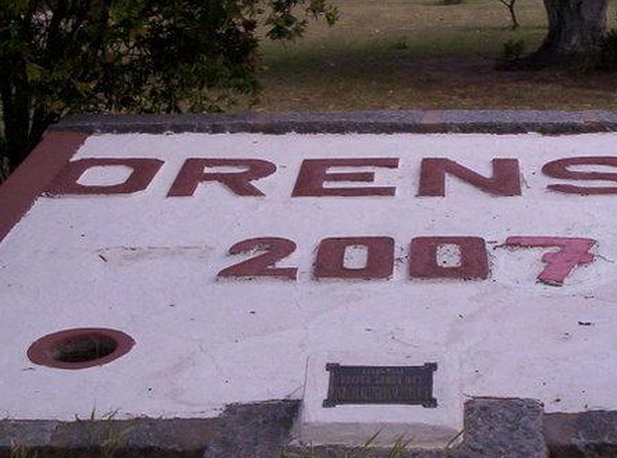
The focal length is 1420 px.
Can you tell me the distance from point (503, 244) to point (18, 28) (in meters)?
3.21

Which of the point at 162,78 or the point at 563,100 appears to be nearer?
the point at 162,78

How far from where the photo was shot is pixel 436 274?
5830 millimetres

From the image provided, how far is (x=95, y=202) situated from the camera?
665 centimetres

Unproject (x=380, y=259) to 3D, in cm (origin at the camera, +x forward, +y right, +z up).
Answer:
(598, 31, -13)

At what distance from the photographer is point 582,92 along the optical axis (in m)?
17.5

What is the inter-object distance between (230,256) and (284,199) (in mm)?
557

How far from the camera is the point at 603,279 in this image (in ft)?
18.8

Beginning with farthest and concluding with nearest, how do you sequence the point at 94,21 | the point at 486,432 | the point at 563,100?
the point at 563,100
the point at 94,21
the point at 486,432

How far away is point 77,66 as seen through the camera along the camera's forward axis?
8073 mm

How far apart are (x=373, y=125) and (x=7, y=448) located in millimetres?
2914

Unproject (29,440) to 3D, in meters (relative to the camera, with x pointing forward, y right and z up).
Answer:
(4.97, -0.96, -0.73)

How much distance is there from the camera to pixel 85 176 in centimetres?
693

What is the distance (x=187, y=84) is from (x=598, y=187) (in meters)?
2.91

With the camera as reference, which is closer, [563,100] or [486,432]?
[486,432]

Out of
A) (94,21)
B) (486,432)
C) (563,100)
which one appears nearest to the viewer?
(486,432)

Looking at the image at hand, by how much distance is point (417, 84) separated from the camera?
19.3 m

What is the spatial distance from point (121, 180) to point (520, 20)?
2613cm

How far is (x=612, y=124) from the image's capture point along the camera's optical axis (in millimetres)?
7022

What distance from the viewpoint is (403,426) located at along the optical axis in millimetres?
4780

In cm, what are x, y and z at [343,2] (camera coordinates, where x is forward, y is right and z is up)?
(4321, 107, 694)

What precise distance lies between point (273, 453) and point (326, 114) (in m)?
2.97
